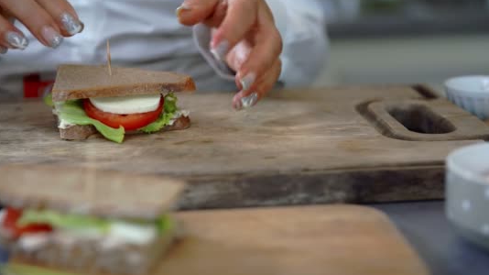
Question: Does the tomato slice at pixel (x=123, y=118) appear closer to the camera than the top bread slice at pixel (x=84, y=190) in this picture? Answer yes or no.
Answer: No

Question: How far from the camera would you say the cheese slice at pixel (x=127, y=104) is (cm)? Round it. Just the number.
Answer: 97

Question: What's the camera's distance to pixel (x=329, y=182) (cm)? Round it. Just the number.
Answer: 84

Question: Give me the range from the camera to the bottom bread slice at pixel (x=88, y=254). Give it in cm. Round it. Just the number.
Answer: 70

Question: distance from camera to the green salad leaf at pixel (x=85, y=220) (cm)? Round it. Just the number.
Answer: 70

